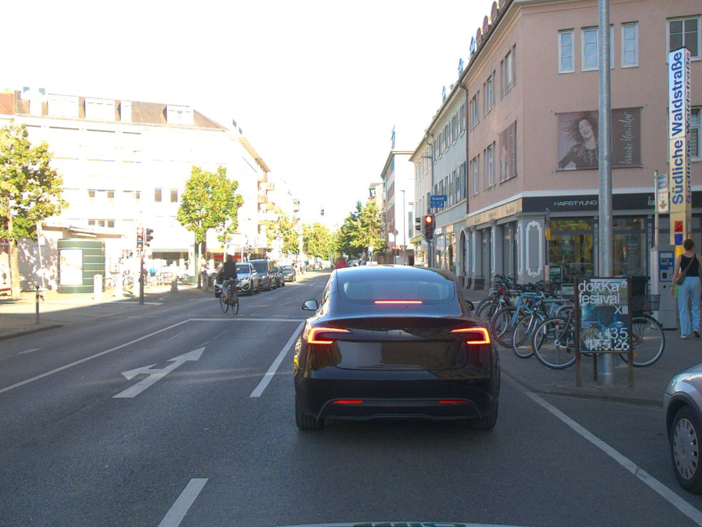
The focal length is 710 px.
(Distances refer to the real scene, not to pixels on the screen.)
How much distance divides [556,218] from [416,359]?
22702mm

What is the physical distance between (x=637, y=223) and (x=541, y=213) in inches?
229

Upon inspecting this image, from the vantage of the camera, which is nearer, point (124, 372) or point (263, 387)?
point (263, 387)

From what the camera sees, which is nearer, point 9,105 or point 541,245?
point 541,245

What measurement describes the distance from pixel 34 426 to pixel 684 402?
5.73 metres

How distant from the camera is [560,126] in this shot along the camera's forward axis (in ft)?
87.7

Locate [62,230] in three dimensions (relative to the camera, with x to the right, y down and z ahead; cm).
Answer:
(-1738, -188, 4322)

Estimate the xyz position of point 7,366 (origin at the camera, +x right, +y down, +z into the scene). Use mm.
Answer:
(-5376, 1538, 11271)

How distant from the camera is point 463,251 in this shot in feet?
141

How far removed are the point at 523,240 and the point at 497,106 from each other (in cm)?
748

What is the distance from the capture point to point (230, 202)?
5194 cm

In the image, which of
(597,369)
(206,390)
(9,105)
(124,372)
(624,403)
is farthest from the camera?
(9,105)

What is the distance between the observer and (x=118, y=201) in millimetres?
80385

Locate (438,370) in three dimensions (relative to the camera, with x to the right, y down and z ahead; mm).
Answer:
(701, 816, 5672)

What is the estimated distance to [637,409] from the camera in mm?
7402

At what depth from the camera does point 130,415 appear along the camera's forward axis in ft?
23.4

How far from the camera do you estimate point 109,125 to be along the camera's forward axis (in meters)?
79.9

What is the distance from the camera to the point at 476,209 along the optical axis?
37276mm

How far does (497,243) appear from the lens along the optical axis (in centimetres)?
3223

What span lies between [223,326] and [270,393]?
356 inches

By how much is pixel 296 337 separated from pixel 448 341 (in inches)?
353

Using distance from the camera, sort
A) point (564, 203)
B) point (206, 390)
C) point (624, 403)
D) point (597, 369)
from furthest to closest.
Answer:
point (564, 203), point (597, 369), point (206, 390), point (624, 403)

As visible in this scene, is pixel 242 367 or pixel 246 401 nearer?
pixel 246 401
